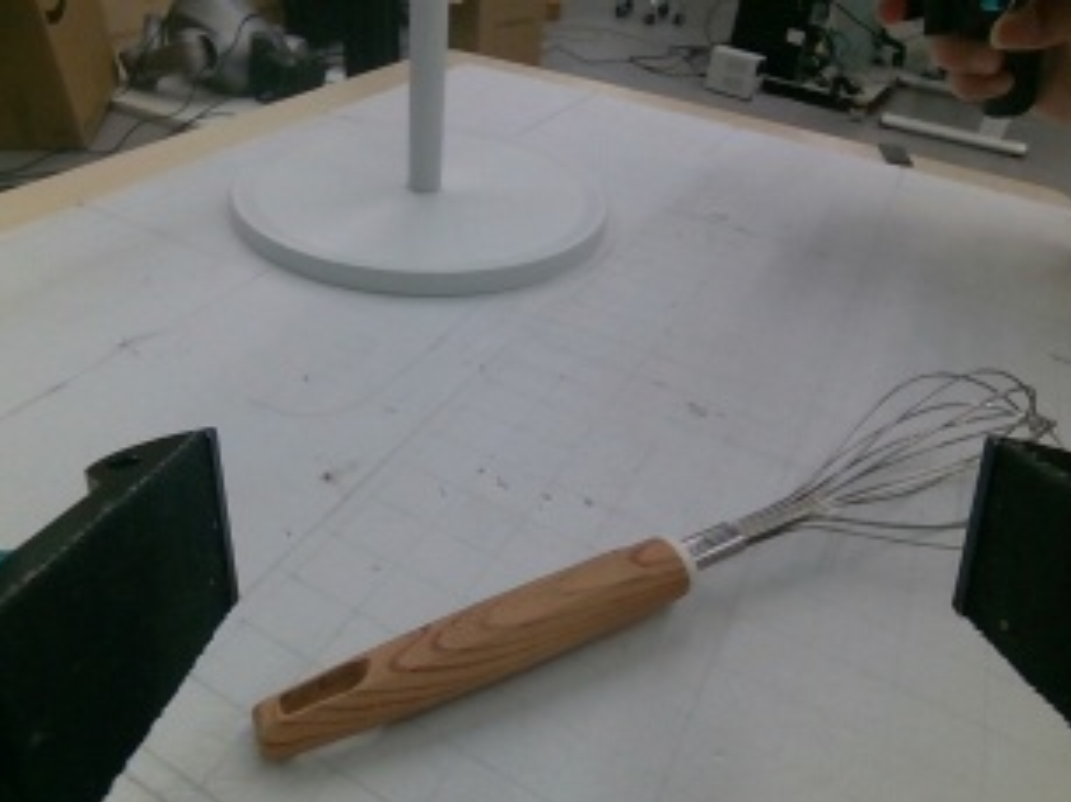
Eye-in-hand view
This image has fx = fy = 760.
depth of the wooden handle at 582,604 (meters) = 0.206
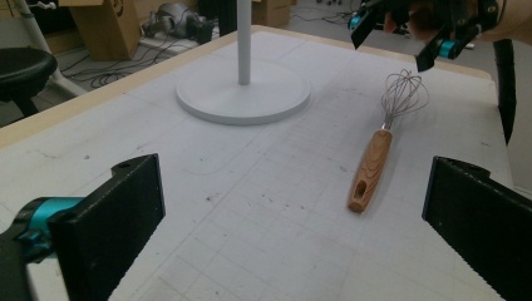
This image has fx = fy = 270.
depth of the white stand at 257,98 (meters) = 0.395
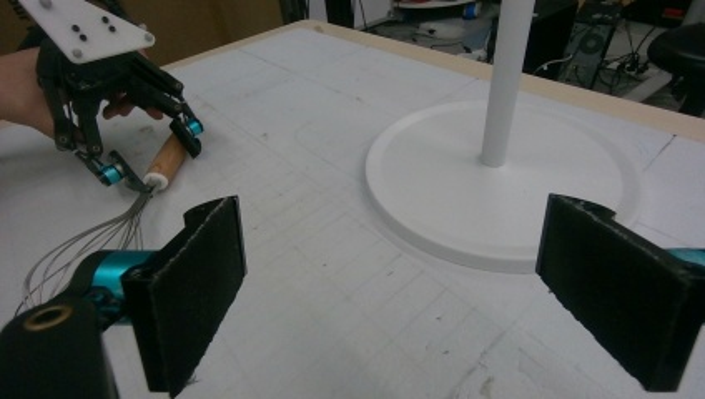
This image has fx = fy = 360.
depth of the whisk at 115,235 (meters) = 0.290
